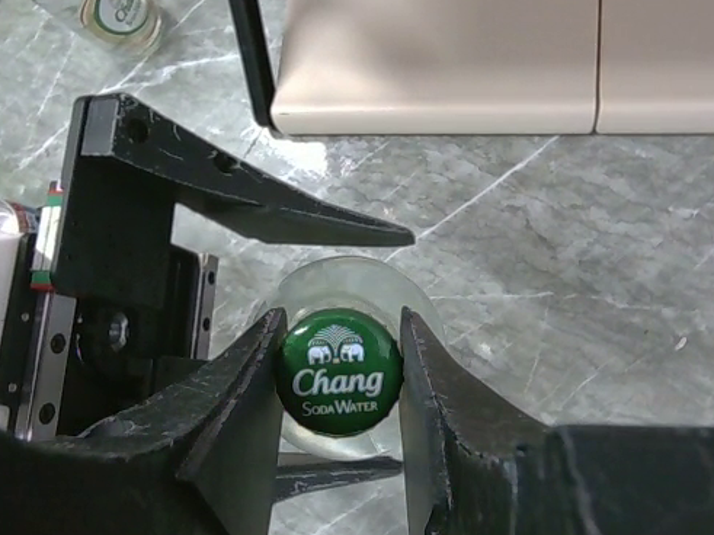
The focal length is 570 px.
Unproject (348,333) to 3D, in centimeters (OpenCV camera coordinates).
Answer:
(-0.2, 1.4, 12.1)

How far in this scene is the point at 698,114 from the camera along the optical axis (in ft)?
1.16

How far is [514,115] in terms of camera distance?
383 millimetres

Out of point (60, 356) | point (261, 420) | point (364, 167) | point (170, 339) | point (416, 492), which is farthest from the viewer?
point (364, 167)

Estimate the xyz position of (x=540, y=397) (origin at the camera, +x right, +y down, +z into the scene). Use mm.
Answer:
(119, 85, 372)

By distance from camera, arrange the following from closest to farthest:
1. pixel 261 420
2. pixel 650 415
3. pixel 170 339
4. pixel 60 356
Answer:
pixel 261 420 → pixel 60 356 → pixel 170 339 → pixel 650 415

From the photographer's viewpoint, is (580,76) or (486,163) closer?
(580,76)

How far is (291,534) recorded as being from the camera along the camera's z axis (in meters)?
0.07

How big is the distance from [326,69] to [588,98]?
186 millimetres

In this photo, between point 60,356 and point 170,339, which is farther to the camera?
point 170,339

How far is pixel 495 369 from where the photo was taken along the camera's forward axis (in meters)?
0.38

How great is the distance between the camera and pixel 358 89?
0.41 m

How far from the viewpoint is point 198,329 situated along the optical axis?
236 millimetres

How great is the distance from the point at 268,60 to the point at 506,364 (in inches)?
11.04

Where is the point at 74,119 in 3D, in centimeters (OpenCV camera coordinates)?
(-8.4, -4.4, 16.9)

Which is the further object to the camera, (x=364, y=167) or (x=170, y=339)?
(x=364, y=167)

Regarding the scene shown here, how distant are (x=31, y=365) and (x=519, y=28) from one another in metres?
0.36

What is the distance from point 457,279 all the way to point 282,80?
0.20m

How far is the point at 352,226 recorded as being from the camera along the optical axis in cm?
21.8

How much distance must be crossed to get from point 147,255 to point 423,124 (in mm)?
260

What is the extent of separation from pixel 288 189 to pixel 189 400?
0.424 feet

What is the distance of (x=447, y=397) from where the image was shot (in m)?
0.09

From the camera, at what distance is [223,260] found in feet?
1.48
